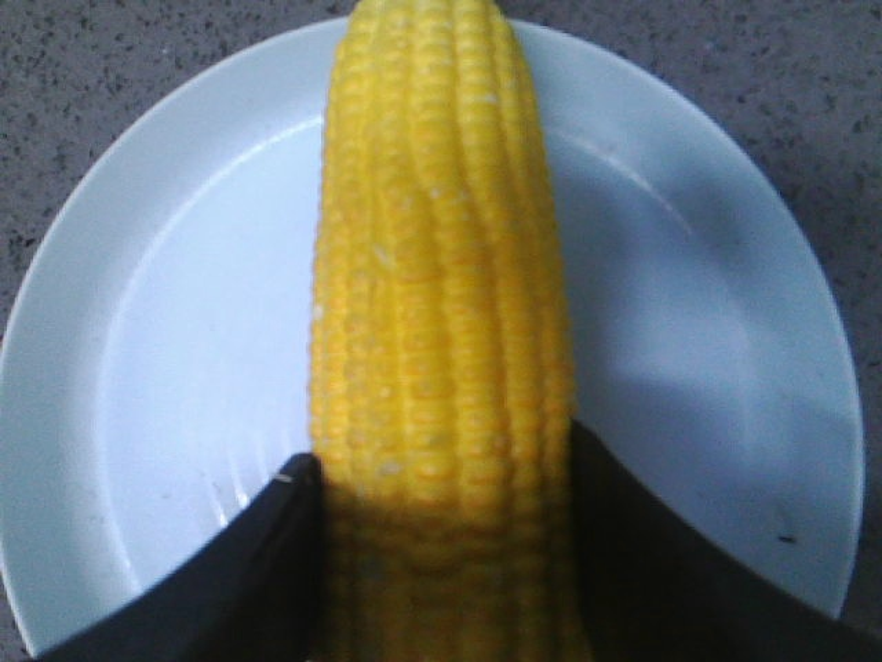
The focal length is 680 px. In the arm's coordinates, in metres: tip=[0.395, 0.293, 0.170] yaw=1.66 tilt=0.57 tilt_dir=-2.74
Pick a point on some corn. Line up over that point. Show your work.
Corn: pixel (443, 382)
Going straight down, the gripper lands at: (454, 501)
Error right in the picture ~ 0.002 m
Error up in the picture ~ 0.019 m
Picture right, in the arm's axes = (cos(yaw), sin(yaw)) = (cos(1.66), sin(1.66)) = (-0.089, 0.996)
Picture up, in the arm's axes = (-sin(yaw), cos(yaw)) = (-0.996, -0.089)
Move = error right * picture right + error up * picture up = 0.002 * (-0.089, 0.996) + 0.019 * (-0.996, -0.089) = (-0.019, 0.000) m
New position = tip + move = (0.395, 0.293) + (-0.019, 0.000) = (0.376, 0.293) m
Length of the move = sqrt((-0.019)**2 + 0.000**2) = 0.019 m
Lined up before moving (within 0.02 m)? 0.019 < 0.02, so yes
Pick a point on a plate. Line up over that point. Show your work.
Plate: pixel (155, 382)
Going straight down, the gripper lands at: (454, 501)
Error right in the picture ~ -0.082 m
Error up in the picture ~ 0.026 m
Picture right, in the arm's axes = (cos(yaw), sin(yaw)) = (cos(1.66), sin(1.66)) = (-0.089, 0.996)
Picture up, in the arm's axes = (-sin(yaw), cos(yaw)) = (-0.996, -0.089)
Move = error right * picture right + error up * picture up = -0.082 * (-0.089, 0.996) + 0.026 * (-0.996, -0.089) = (-0.019, -0.084) m
New position = tip + move = (0.395, 0.293) + (-0.019, -0.084) = (0.376, 0.209) m
Length of the move = sqrt((-0.019)**2 + (-0.084)**2) = 0.086 m
Lined up before moving (within 0.02 m)? 0.086 >= 0.02, so no
